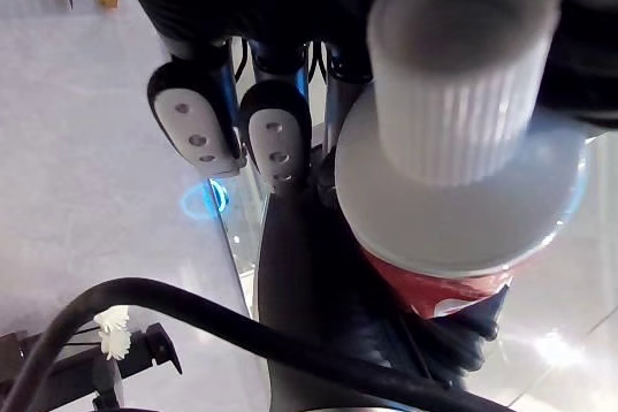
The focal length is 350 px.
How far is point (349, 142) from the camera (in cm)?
9.5
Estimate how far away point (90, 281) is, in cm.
42.2
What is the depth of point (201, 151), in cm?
10.5
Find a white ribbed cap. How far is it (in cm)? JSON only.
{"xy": [460, 30], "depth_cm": 5.1}
